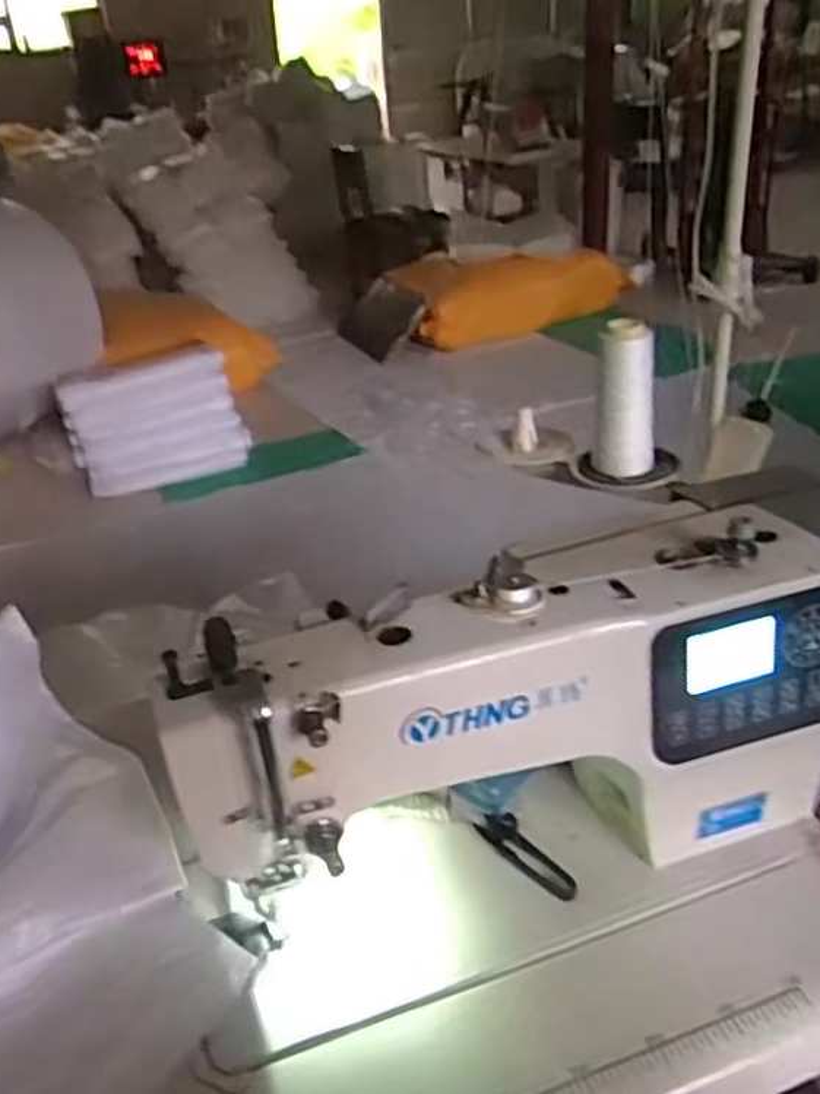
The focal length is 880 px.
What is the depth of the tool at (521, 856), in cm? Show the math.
Edge pixels: (485, 814), (572, 901)
Actual size across the line of sight ≈ 9.3 cm
Size in pixels = √((572 − 485)² + (901 − 814)²) = 123 px
Depth = focal length × actual size / size in pixels = 880 × 9.3 / 123 = 66.5 cm
